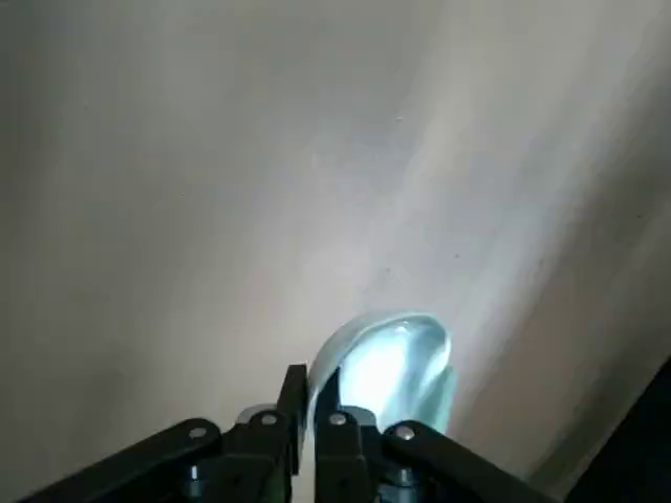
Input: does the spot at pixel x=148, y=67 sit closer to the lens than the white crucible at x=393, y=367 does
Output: no
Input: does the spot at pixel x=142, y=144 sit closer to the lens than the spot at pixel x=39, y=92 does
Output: no
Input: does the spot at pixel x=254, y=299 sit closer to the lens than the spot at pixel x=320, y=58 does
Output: no
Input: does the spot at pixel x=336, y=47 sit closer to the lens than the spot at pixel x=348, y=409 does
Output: no
